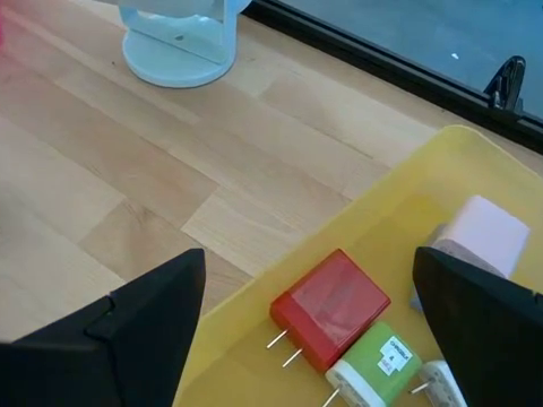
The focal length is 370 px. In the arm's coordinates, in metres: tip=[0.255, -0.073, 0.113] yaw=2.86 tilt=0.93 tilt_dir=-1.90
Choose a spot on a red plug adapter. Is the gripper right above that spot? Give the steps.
Red plug adapter: at (325, 311)
Going straight down, the gripper lands at: (284, 350)
Error right in the image ≈ 0.021 m
Error up in the image ≈ 0.015 m
Image right, in the arm's axes = (cos(yaw), sin(yaw)) = (cos(2.86), sin(2.86)) = (-0.961, 0.278)
Image up, in the arm's axes = (-sin(yaw), cos(yaw)) = (-0.278, -0.961)
Move = error right × image right + error up × image up = 0.021 × (-0.961, 0.278) + 0.015 × (-0.278, -0.961) = (-0.024, -0.009) m
New position = tip + move = (0.255, -0.073) + (-0.024, -0.009) = (0.231, -0.082) m
Distance to move = √((-0.024)² + (-0.009)²) = 0.026 m
Lined up (within 0.02 m)? 0.026 ≥ 0.02, so no
